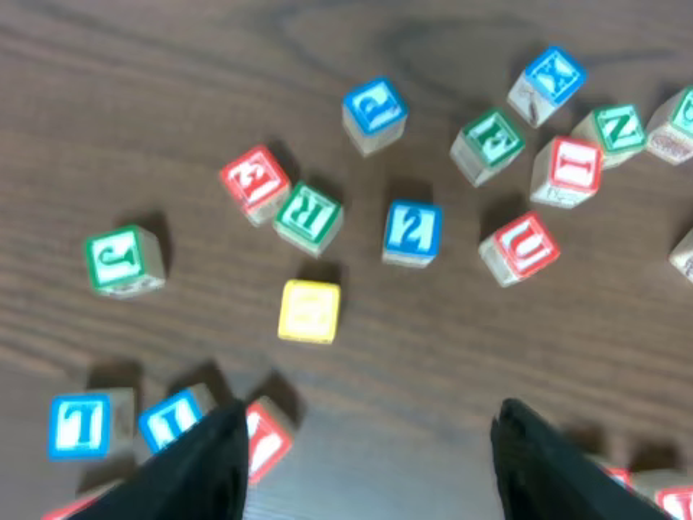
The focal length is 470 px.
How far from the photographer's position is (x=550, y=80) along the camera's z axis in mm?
281

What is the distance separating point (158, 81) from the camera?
31.4 centimetres

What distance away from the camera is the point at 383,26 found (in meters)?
0.32

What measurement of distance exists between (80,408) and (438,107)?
276 mm

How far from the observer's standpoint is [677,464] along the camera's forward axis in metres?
0.27

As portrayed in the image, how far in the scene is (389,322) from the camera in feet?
0.94

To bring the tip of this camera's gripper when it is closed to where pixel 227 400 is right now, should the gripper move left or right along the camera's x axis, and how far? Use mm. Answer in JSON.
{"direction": "left", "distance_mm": 73}

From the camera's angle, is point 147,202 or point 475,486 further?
point 147,202

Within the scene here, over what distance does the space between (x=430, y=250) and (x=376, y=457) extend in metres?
0.12

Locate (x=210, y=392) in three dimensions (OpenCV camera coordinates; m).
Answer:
(-0.080, 0.078, 0.280)

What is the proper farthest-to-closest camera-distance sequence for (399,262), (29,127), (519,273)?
1. (29,127)
2. (399,262)
3. (519,273)

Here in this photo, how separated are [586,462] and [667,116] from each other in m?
0.30

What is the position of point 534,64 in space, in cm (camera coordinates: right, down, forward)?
(11.6, -12.1, 28.3)

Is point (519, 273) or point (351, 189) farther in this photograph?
point (351, 189)

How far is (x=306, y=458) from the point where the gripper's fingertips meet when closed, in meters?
0.20

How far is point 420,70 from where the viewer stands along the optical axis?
1.036 feet

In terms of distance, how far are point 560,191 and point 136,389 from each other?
0.915ft

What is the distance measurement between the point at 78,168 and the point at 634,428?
382 mm

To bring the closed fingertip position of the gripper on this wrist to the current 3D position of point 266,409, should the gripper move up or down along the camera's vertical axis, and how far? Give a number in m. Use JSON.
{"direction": "down", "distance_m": 0.047}

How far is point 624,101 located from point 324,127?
0.21 metres

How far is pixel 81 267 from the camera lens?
0.961 ft

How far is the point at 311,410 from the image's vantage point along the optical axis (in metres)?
0.28

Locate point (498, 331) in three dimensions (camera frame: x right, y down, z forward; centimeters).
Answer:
(9.4, 4.4, 28.6)

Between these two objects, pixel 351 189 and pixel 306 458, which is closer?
pixel 306 458

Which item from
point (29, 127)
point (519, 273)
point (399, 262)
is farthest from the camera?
point (29, 127)

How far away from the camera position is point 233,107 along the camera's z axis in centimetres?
31.1

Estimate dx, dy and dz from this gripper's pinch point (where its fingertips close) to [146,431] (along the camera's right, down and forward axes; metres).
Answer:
(-0.107, 0.055, 0.152)
